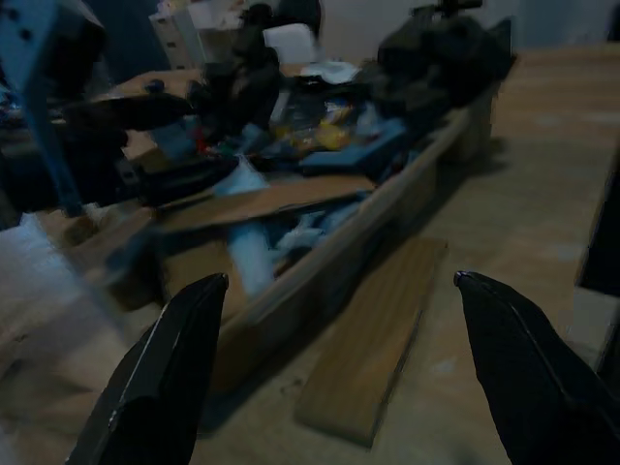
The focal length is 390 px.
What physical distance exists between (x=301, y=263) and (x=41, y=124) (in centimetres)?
13.3

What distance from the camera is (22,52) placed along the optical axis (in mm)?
164

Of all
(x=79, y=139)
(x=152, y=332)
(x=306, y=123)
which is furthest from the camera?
(x=306, y=123)

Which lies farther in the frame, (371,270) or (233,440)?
(371,270)

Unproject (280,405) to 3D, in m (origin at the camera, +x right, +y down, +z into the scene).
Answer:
(-0.014, 0.085, 0.185)

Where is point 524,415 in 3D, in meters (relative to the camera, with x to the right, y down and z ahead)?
(0.040, 0.036, 0.073)

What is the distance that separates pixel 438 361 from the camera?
181 mm

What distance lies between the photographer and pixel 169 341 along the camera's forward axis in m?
0.075

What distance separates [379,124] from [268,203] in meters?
0.103

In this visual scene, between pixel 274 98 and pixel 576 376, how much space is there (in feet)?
0.985

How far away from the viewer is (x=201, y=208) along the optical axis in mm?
224

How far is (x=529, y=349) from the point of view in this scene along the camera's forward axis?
0.073 m

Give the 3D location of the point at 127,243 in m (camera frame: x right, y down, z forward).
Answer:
(-0.108, 0.011, 0.231)

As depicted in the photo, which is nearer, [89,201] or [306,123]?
[89,201]

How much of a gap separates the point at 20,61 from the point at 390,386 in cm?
21.2

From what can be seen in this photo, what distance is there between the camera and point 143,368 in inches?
2.73

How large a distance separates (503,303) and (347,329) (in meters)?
0.135

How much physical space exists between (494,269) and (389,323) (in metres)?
0.070

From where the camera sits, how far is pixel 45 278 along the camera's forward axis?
343 mm

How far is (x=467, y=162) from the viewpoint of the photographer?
0.328m

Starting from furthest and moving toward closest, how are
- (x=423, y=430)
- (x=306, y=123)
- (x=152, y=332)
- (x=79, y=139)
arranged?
1. (x=306, y=123)
2. (x=79, y=139)
3. (x=423, y=430)
4. (x=152, y=332)

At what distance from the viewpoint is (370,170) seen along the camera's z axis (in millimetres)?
238

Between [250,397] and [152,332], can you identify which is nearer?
[152,332]
